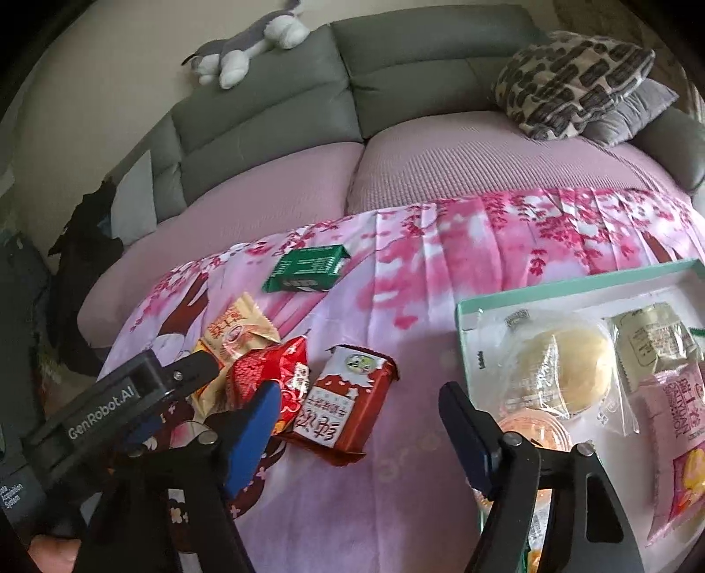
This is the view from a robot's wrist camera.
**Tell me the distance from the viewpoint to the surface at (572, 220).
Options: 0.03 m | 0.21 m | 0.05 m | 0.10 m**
0.21 m

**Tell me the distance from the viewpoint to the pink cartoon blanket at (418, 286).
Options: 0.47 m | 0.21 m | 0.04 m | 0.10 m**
0.21 m

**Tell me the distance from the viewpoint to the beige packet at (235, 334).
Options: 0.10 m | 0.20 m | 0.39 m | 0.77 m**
0.20 m

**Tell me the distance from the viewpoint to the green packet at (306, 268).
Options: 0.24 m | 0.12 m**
0.24 m

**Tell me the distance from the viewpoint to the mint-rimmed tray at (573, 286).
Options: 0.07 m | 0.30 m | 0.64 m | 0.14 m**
0.14 m

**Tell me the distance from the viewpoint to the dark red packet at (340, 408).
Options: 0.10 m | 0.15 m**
0.15 m

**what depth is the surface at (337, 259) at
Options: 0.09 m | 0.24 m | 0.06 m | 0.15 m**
0.24 m

